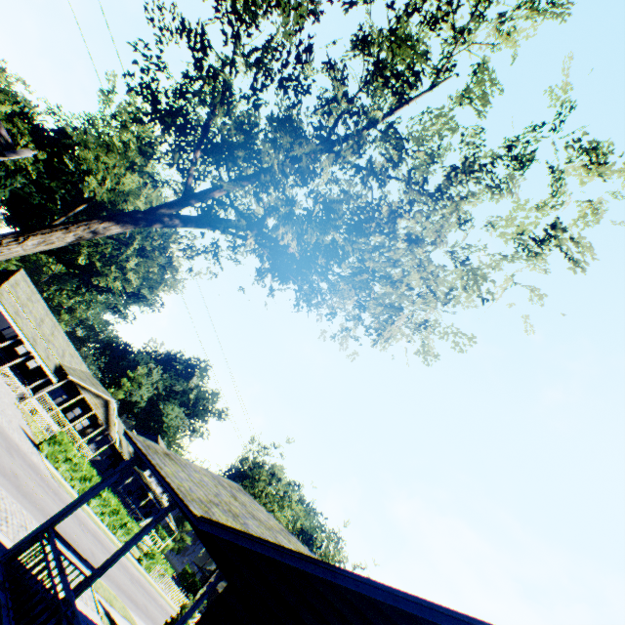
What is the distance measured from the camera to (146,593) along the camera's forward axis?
89.8 ft

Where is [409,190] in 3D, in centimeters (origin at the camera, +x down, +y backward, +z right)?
(-384, -986, 307)

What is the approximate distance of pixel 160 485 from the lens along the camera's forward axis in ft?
173

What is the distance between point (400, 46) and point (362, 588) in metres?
11.6

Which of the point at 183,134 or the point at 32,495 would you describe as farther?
the point at 32,495

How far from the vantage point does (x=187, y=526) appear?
2876 inches

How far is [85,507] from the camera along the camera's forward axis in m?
26.5

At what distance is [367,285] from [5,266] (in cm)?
9922

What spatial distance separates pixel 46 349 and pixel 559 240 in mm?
44944

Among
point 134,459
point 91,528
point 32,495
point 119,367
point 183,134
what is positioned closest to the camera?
point 183,134

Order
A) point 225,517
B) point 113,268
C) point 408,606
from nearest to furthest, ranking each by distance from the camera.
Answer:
point 408,606, point 225,517, point 113,268

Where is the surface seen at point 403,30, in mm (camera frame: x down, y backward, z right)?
(-6667, -7395, 2161)

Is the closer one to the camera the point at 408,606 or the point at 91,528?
the point at 408,606

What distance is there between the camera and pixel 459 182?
9.45 metres

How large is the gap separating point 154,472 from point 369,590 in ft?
18.8

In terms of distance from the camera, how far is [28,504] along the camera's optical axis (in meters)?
15.3

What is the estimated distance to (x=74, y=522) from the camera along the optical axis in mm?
20781

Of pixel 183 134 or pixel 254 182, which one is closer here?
pixel 183 134

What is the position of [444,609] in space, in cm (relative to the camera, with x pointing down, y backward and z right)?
(445, -467, 198)

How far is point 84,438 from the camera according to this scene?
118 ft

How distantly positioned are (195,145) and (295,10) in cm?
441

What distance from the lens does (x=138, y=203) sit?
29609mm

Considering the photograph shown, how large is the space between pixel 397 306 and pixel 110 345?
83.6 m
